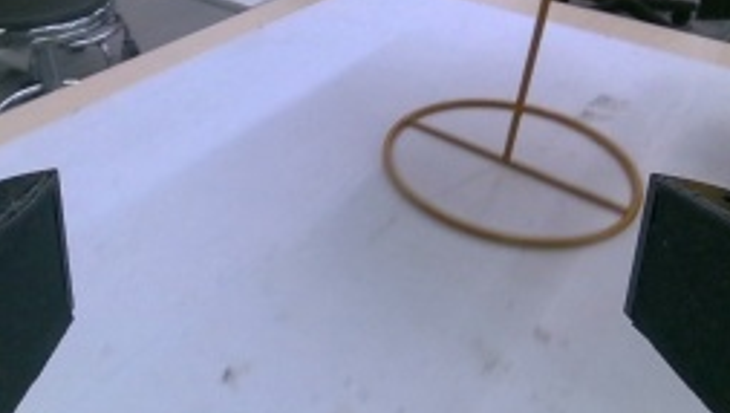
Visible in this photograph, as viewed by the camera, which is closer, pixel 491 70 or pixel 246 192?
pixel 246 192

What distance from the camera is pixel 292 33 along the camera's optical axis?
0.563 metres

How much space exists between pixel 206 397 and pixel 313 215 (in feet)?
0.427

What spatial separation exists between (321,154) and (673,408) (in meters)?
0.233

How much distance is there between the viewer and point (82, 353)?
272 mm

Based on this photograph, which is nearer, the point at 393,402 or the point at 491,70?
the point at 393,402

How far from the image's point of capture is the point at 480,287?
0.329 meters

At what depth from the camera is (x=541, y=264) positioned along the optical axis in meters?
0.345

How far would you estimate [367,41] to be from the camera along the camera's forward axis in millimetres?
558

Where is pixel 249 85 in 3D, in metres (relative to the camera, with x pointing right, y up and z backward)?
(-0.091, 0.095, -0.479)

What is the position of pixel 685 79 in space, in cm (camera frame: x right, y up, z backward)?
(25.7, 10.4, -53.7)

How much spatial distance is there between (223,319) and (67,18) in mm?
1046

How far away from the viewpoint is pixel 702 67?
556mm

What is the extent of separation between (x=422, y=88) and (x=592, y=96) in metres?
0.130

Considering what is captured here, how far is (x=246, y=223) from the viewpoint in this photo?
0.351 m

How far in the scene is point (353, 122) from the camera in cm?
44.6

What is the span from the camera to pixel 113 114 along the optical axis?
16.97 inches

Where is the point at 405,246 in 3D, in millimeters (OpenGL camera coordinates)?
(20, -21, -346)

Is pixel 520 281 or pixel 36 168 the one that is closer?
pixel 520 281

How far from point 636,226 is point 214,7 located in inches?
84.61

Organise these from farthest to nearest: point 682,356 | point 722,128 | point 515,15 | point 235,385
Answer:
point 515,15, point 722,128, point 235,385, point 682,356

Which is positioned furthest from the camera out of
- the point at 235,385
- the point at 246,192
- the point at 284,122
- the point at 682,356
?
the point at 284,122

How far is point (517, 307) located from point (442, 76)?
246mm
